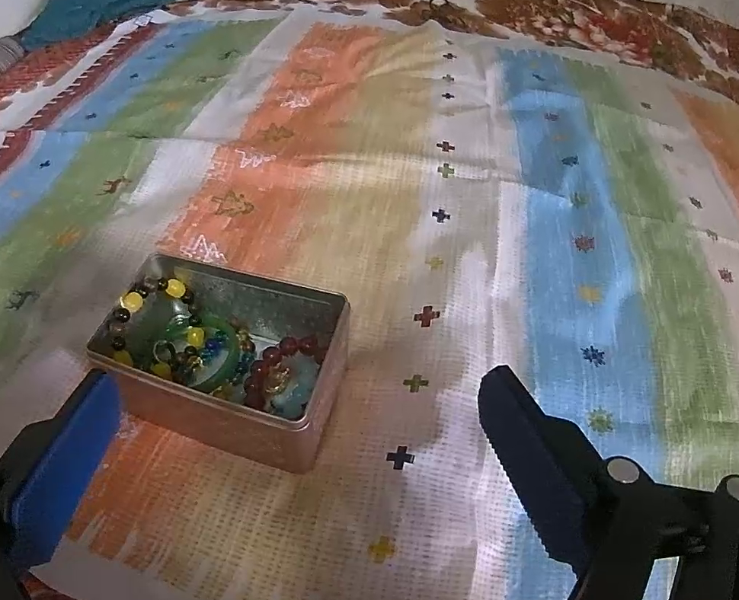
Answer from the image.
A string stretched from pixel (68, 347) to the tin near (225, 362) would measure 12.4 centimetres.
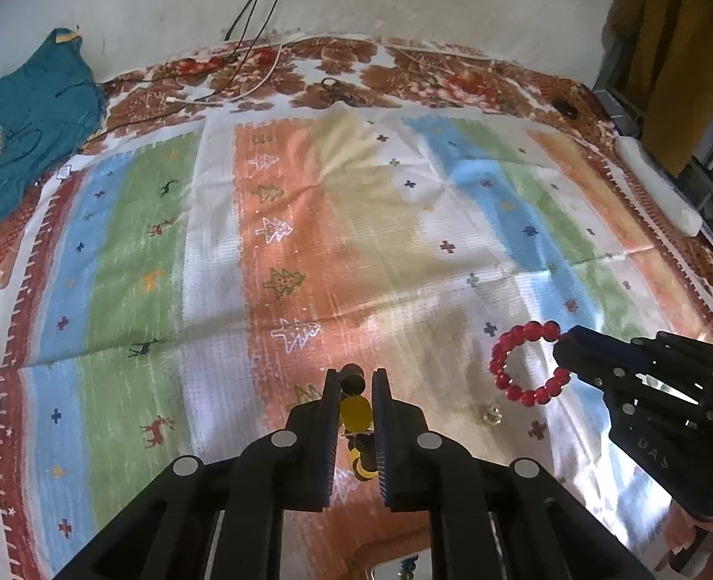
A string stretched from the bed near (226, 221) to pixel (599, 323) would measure 48.7 centimetres.
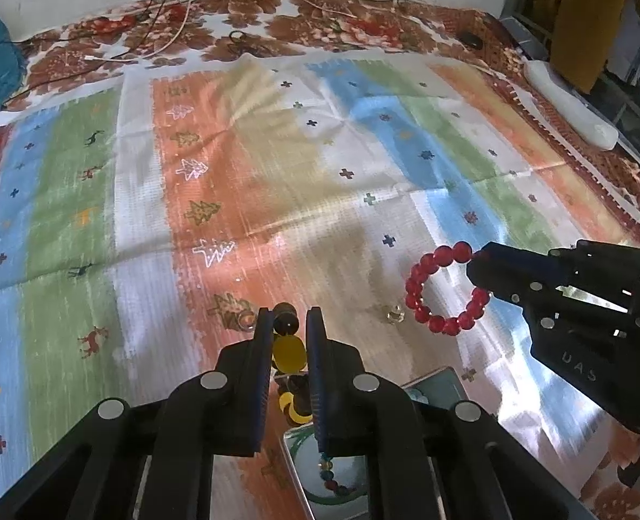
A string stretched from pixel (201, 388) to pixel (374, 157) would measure 43.0 centimetres.
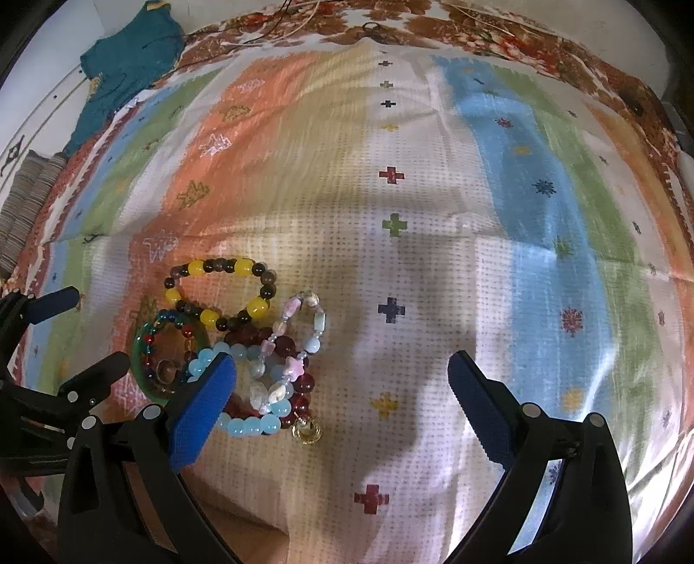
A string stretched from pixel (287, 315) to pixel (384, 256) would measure 7.2 centimetres.
